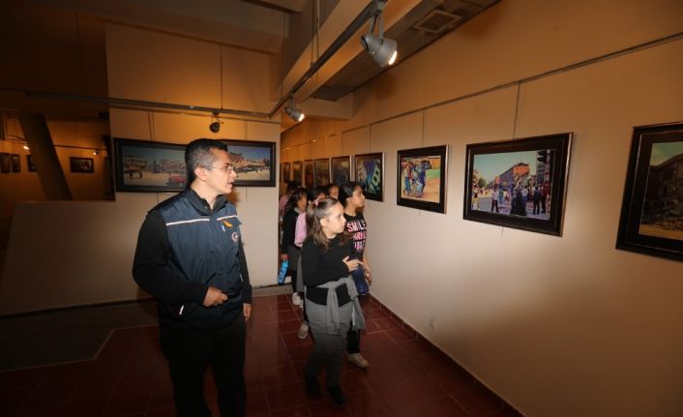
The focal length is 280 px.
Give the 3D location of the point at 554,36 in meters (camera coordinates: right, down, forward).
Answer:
(1.50, -1.21, 2.01)

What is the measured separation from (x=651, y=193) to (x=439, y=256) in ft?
6.04

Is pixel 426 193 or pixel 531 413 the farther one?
pixel 426 193

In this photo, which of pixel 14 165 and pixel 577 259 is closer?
pixel 577 259

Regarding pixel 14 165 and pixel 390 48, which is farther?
pixel 14 165

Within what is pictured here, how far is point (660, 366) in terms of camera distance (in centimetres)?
159

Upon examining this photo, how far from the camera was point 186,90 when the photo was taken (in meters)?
4.24

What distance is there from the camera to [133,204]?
4180 mm

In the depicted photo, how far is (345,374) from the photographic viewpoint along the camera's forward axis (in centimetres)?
288

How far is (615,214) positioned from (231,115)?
183 inches

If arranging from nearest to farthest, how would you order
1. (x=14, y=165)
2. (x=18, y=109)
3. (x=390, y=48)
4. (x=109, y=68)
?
(x=390, y=48), (x=109, y=68), (x=18, y=109), (x=14, y=165)

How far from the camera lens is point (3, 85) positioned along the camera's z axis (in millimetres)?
5230

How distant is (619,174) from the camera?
169cm

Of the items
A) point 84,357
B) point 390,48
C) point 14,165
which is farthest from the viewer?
point 14,165

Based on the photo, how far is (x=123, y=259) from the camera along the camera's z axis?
13.9ft

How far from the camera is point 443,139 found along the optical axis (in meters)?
3.05

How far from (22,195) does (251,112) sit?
923 cm

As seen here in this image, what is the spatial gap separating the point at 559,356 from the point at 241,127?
4738mm

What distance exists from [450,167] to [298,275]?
1902 mm

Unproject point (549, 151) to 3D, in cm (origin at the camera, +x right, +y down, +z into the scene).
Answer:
(148, -41, 202)

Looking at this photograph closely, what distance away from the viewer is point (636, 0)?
1613 millimetres

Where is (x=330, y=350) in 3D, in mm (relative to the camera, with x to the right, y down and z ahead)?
(-90, 1156, 2312)

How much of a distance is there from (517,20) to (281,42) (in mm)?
2681
